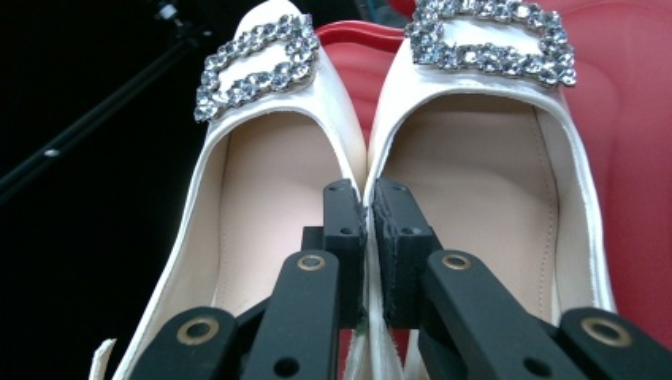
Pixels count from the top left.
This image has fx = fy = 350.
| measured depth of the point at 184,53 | 1044 millimetres |
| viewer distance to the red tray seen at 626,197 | 139 millimetres |
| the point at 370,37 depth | 231 millimetres |
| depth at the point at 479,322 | 55 millimetres |
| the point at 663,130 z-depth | 137 millimetres |
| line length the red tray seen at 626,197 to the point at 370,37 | 169 millimetres |
